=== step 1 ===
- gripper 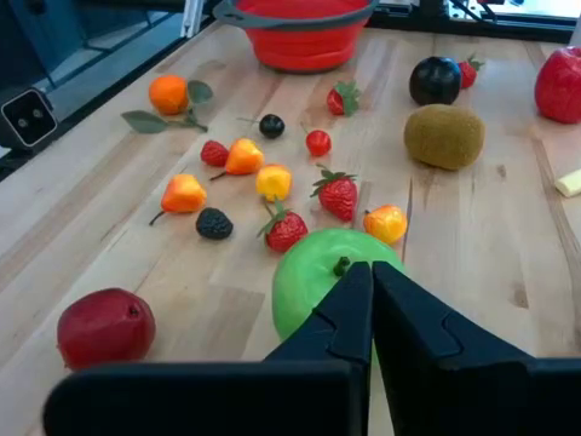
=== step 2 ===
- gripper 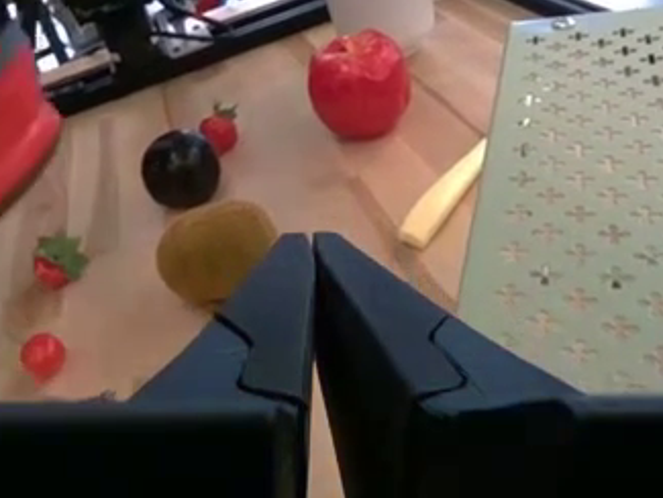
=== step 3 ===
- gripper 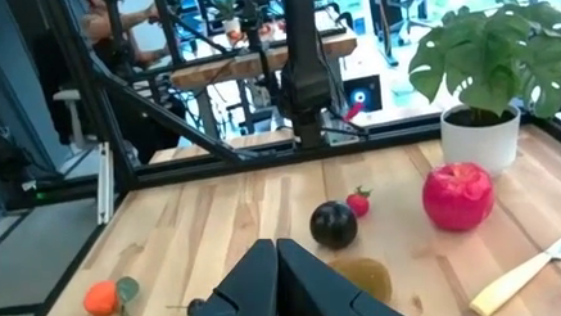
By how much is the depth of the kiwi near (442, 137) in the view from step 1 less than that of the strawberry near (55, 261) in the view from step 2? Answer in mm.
96
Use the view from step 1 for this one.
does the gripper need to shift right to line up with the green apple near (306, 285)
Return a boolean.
False
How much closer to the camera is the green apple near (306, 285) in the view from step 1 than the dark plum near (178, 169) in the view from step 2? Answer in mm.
282
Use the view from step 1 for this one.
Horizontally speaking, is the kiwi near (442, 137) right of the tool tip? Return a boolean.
True
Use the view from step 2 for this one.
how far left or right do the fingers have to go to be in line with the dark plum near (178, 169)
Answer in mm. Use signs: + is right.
-69
